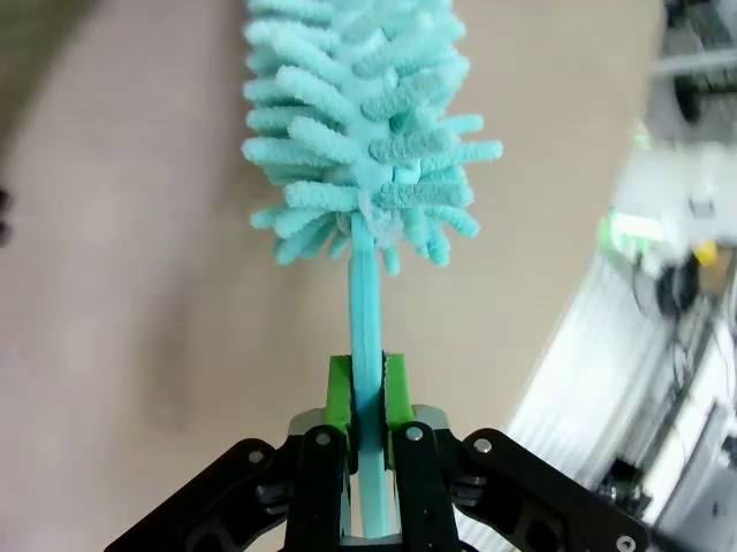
Prompt: Say the depth of the point at column 42, row 216.
A: 0.091 m
B: 0.182 m
Response: B

Prompt: How far does the camera sit from the point at column 650, row 197?
A: 0.447 m
B: 1.810 m
C: 0.899 m
D: 0.222 m
Response: A

Prompt: The point at column 309, row 138 — depth?
A: 0.071 m
B: 0.105 m
C: 0.049 m
Response: B

